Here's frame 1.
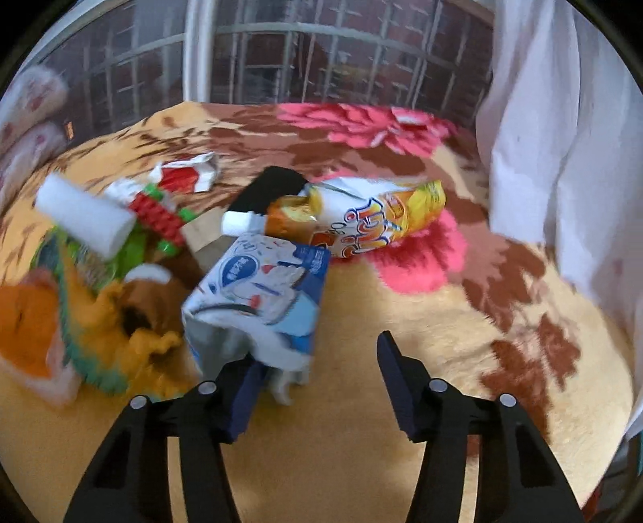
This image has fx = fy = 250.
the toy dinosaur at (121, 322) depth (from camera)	0.09 m
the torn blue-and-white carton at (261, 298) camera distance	0.10 m
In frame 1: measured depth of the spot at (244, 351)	0.10 m
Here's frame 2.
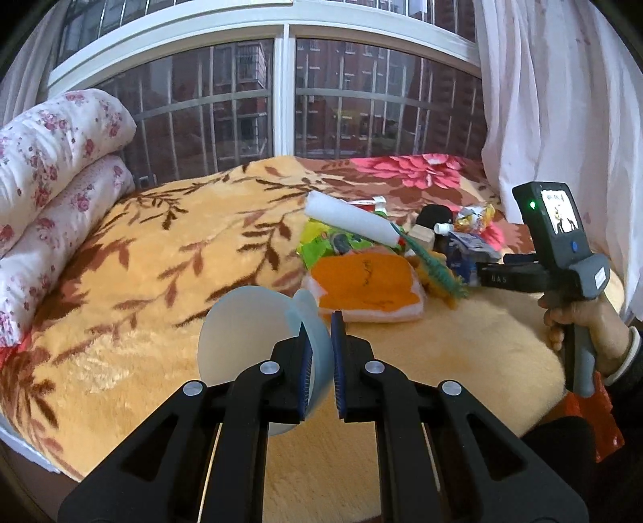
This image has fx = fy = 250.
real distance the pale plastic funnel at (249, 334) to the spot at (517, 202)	0.25 m
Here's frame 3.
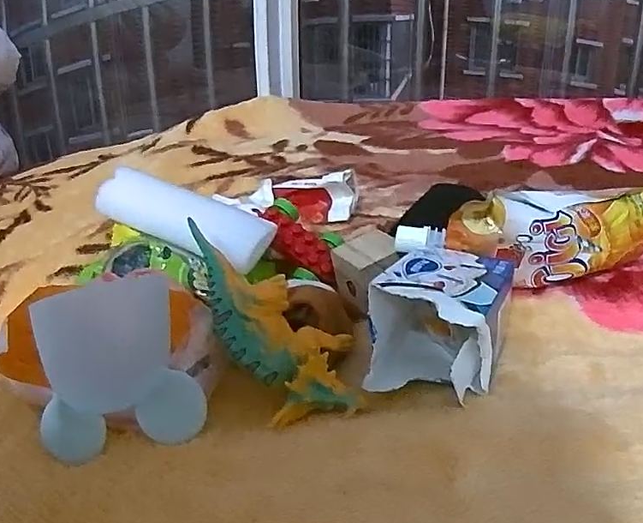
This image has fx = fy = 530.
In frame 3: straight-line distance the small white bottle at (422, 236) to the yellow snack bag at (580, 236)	0.10 m
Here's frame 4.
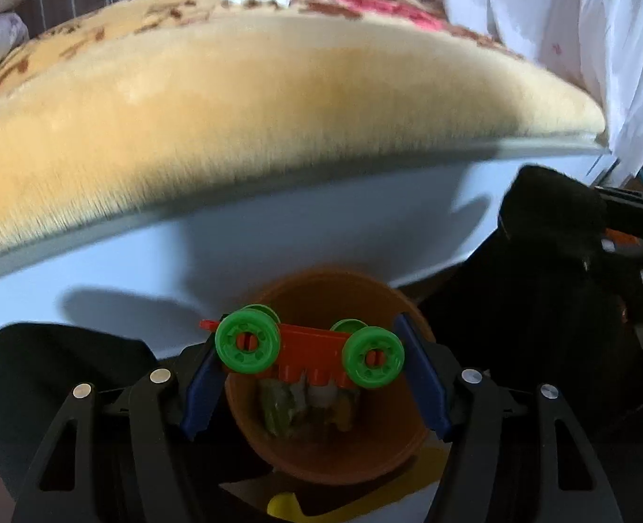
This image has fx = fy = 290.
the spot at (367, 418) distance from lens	0.42 m
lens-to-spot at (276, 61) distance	0.12 m
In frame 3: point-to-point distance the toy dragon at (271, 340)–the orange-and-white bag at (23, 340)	0.13 m
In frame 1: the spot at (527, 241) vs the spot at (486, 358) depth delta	0.14 m
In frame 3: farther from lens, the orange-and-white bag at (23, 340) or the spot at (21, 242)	the spot at (21, 242)
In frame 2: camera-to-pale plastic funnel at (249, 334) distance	0.11 m
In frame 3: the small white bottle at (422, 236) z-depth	0.29 m
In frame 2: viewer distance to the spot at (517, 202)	0.18 m
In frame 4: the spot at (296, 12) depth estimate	0.27 m
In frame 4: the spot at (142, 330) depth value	0.32 m
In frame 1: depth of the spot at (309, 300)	0.11 m
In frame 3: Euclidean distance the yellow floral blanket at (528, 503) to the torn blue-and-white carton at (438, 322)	0.10 m
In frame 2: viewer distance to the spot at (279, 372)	0.07 m
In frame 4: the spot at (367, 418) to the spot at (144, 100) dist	0.48 m
